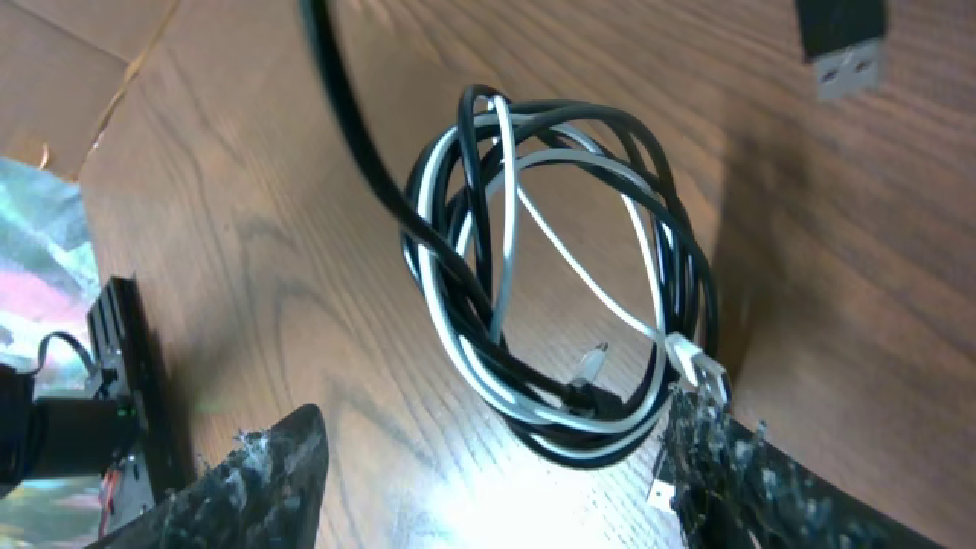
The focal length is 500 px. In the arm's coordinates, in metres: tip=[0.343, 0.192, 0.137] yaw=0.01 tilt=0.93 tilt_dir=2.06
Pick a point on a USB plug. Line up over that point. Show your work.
USB plug: at (842, 43)
Where the gripper would land: (602, 456)
Offset right in the picture ≈ 0.099 m
Offset up in the picture ≈ 0.169 m
Picture right, in the arm's axes = (cos(yaw), sin(yaw)) = (cos(0.01), sin(0.01)) = (1.000, 0.010)
Picture up, in the arm's axes = (-sin(yaw), cos(yaw)) = (-0.010, 1.000)
Move = offset right · picture right + offset up · picture up = 0.099 · (1.000, 0.010) + 0.169 · (-0.010, 1.000) = (0.097, 0.170) m
New position = tip + move = (0.343, 0.192) + (0.097, 0.170) = (0.440, 0.362) m
Length of the move = √(0.097² + 0.170²) = 0.196 m
Lined up before the move (within 0.02 m)? 0.196 ≥ 0.02, so no
